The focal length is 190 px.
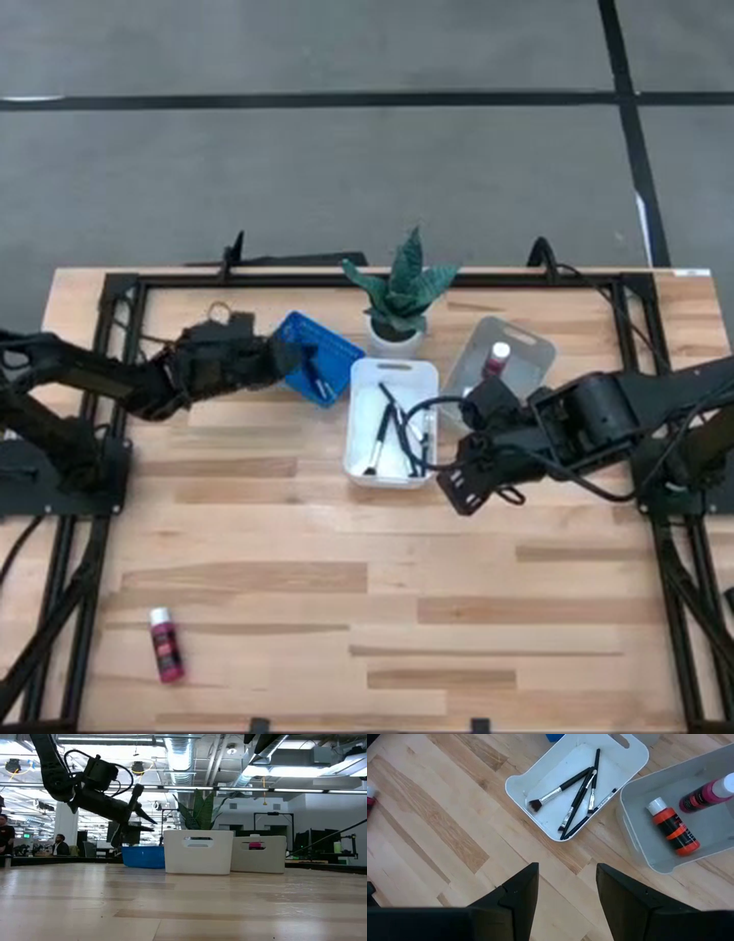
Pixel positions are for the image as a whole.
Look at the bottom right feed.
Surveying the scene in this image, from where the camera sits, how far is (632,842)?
28.8 centimetres

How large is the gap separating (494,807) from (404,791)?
0.711 ft

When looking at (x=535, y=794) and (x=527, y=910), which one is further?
(x=535, y=794)

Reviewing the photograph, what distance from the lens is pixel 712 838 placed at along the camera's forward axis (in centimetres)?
31.5

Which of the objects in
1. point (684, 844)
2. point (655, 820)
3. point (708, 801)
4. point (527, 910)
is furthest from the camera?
point (655, 820)

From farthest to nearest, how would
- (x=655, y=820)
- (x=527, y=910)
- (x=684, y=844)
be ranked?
(x=655, y=820), (x=684, y=844), (x=527, y=910)

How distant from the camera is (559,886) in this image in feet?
1.117

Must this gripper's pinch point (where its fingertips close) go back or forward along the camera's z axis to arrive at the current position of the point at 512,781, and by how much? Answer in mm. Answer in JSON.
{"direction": "forward", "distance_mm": 193}

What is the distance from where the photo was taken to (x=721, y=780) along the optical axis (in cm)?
23.8

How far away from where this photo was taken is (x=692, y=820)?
323mm

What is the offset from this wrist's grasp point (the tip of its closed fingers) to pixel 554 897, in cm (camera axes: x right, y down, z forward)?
(-0.3, 8.9, 23.0)

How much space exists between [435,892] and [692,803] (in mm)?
491

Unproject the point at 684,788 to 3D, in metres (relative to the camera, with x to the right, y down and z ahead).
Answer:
(0.240, -0.091, 0.331)

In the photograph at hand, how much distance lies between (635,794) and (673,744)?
0.132 meters

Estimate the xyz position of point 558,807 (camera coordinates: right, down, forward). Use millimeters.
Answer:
(15, -60, 355)

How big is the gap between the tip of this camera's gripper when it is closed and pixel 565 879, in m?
0.239

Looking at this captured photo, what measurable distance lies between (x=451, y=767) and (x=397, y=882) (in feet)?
0.876

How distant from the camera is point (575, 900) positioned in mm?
334

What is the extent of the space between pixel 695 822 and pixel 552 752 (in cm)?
27.7

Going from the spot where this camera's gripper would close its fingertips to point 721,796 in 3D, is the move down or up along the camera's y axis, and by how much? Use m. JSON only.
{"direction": "up", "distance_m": 0.074}

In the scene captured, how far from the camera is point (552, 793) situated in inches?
13.74

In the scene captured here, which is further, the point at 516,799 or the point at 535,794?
the point at 535,794

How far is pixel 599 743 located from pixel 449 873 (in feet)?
1.260

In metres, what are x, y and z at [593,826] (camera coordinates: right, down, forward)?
(0.079, -0.023, 0.347)

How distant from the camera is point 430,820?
0.391m

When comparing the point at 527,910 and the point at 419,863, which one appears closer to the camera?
the point at 527,910

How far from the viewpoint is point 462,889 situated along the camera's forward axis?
0.363 meters
